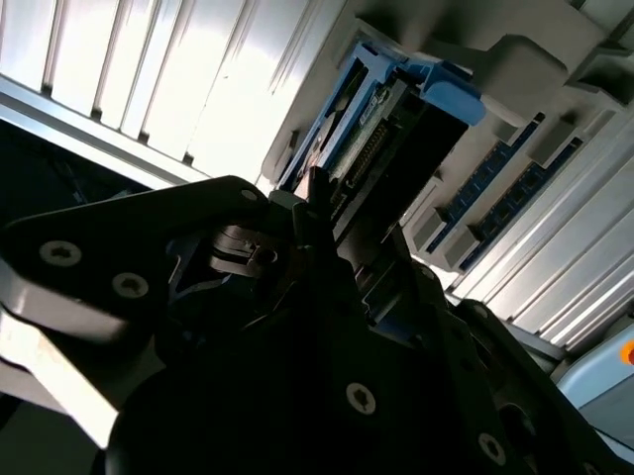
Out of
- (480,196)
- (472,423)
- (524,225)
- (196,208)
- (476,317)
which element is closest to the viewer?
(472,423)

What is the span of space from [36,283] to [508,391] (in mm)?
107

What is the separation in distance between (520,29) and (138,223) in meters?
0.30

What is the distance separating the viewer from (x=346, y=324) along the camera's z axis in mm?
80

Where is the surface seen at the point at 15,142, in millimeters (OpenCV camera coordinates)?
(-923, -288, 1191)

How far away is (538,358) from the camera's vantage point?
0.44 m

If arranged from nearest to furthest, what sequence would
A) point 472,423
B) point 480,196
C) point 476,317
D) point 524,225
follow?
point 472,423 < point 476,317 < point 480,196 < point 524,225

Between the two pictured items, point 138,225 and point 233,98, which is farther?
point 233,98

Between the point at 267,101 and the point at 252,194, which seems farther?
the point at 267,101

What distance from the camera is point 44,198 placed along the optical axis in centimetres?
127.9

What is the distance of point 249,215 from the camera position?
107 mm

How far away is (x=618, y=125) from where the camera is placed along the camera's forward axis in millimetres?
310

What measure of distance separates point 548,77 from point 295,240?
0.431ft

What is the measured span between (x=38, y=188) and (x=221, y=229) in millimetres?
1463

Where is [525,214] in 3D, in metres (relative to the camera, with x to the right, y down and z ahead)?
(0.189, -0.019, 0.351)

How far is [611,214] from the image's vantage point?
1.144ft

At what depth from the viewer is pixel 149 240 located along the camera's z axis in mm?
80

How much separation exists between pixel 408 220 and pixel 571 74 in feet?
0.53

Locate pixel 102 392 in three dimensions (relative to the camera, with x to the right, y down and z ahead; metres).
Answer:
(-0.034, 0.025, 0.061)

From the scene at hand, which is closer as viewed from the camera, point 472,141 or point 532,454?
point 532,454

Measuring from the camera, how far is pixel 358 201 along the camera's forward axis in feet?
0.42

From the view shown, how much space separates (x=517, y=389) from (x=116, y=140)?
336 mm

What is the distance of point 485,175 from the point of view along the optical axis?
0.31 m
